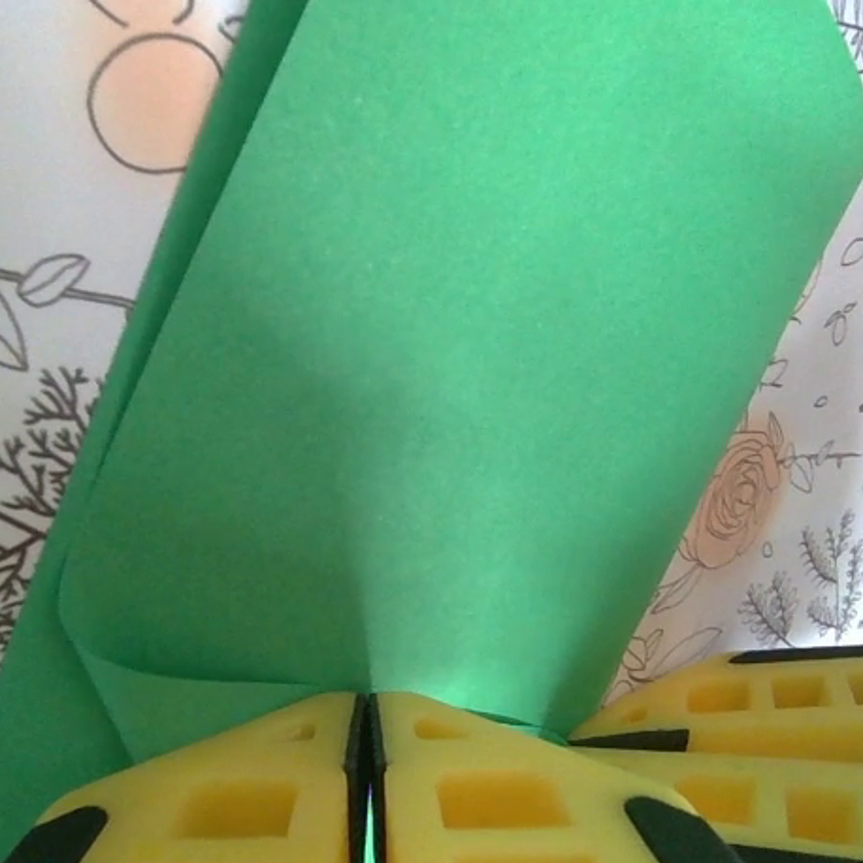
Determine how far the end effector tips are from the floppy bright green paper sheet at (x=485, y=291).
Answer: 55 mm
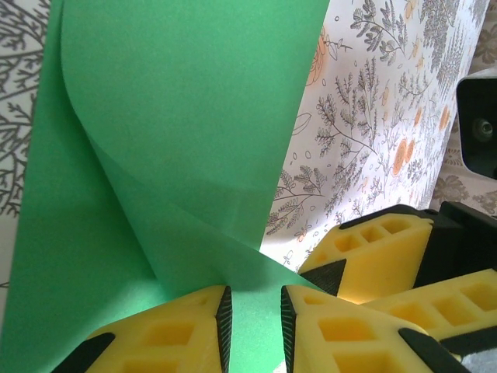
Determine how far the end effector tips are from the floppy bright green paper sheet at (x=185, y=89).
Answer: 67 mm
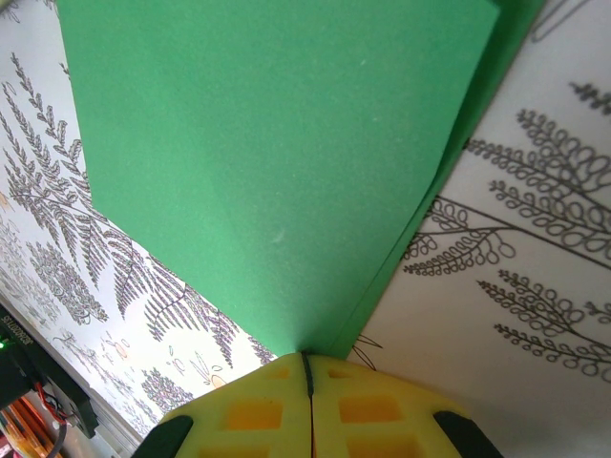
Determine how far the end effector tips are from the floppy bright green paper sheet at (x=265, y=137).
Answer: 59 mm
